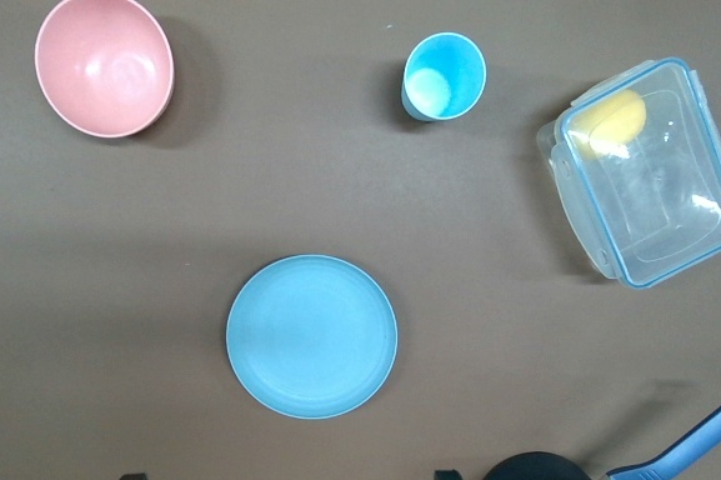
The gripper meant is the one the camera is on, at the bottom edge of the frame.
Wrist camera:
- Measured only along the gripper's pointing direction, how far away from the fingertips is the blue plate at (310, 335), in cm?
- 42.3 cm.
